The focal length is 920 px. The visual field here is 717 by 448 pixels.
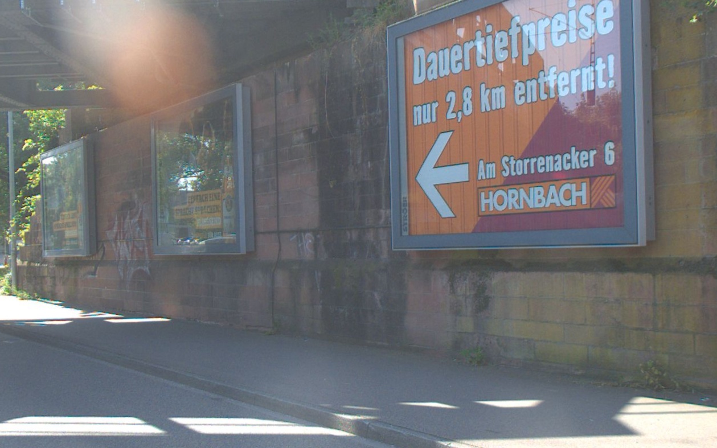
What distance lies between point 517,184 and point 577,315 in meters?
1.52

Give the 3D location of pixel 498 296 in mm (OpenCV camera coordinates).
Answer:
(1637, 816, 10876)

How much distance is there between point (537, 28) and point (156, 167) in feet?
35.1

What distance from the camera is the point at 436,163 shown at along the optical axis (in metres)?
11.5

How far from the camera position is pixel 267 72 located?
60.6ft

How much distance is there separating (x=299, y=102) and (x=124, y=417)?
6760mm

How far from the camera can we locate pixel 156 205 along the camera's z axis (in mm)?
19472

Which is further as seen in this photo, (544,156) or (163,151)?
(163,151)

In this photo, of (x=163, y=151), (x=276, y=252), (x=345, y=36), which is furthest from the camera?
(x=163, y=151)

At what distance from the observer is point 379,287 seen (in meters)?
12.8

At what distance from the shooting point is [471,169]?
11.0 m

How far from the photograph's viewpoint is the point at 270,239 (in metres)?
15.6

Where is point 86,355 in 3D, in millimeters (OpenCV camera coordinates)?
(-4239, 1956, 14076)

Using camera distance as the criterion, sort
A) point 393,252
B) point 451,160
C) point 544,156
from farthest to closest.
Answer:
point 393,252, point 451,160, point 544,156

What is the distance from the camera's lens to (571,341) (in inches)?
394

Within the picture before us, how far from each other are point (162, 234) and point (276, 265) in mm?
4162

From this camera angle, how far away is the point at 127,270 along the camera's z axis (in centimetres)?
2104

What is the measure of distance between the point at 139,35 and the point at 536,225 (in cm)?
975

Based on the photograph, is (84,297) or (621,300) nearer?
(621,300)

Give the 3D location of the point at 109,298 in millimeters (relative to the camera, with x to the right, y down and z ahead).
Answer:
(-6081, 1737, 22057)

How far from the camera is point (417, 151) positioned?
464 inches

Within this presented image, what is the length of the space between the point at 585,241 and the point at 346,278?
4.77 m

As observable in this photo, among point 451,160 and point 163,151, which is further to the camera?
point 163,151
